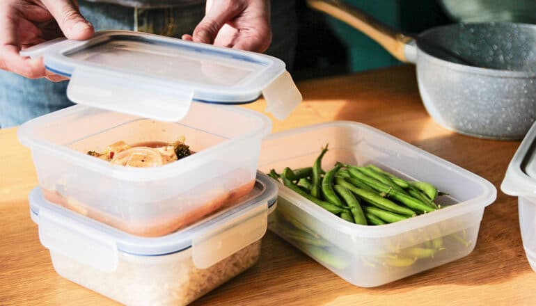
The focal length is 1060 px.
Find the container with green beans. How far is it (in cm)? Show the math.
Position in the image: (372, 201)
Opposite edges: (261, 170), (478, 230)
Size in the image = √((478 − 261)² + (230 − 170)²) = 225 px
Physical size ≈ 16.9 cm
Depth = focal length × physical size ÷ size in the image = 1060 × 16.9 ÷ 225 = 79.6 cm
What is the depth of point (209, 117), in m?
0.792
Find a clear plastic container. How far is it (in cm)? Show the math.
Position in the image: (155, 184)
Opposite edges: (36, 165), (255, 163)
Size in the image = √((255 − 36)² + (165 − 163)²) = 219 px
Physical size ≈ 14.8 cm
Depth = focal length × physical size ÷ size in the image = 1060 × 14.8 ÷ 219 = 71.6 cm
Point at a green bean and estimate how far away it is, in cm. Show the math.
Position in the image: (391, 192)
Opposite edges: (348, 170), (433, 211)
Size in the image = √((433 − 348)² + (211 − 170)²) = 94 px
Physical size ≈ 7.2 cm
Depth = focal length × physical size ÷ size in the image = 1060 × 7.2 ÷ 94 = 81.2 cm
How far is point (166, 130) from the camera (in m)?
0.811
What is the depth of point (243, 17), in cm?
90.1
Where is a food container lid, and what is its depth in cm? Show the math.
Position in the image: (165, 74)
Opposite edges: (21, 53), (298, 91)
Size in the image = √((298 − 21)² + (91 − 53)²) = 280 px
Physical size ≈ 18.7 cm
Depth = focal length × physical size ÷ size in the image = 1060 × 18.7 ÷ 280 = 70.8 cm
